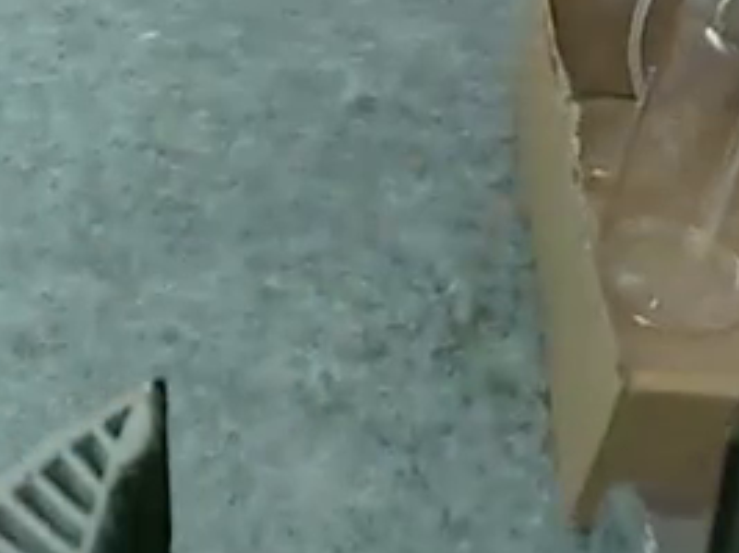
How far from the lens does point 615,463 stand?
0.831ft

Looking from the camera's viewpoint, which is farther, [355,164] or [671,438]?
[355,164]

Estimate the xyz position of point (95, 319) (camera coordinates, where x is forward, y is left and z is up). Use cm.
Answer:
(29.9, 6.6, -1.0)

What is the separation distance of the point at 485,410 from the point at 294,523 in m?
0.055

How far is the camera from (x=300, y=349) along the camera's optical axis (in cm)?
30.0

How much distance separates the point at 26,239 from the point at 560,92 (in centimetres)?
13.8

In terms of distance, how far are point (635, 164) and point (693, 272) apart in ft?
0.113

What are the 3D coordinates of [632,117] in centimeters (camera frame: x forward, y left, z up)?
(36.9, -7.7, 4.7)

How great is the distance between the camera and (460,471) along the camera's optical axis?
281 mm

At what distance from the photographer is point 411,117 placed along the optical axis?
1.195 feet

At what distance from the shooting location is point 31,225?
31.7 centimetres

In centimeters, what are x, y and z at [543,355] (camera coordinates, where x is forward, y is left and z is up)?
(30.7, -4.2, -1.9)

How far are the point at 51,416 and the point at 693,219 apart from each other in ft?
0.550

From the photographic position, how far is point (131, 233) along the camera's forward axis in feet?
1.049

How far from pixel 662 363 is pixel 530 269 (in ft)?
0.135

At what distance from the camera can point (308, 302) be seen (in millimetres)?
311

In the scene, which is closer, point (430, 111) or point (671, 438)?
point (671, 438)

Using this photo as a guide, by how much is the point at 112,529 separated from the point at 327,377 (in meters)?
0.193

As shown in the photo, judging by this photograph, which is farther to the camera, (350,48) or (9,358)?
(350,48)

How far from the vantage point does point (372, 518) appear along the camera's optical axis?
0.888 ft

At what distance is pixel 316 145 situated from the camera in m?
0.351
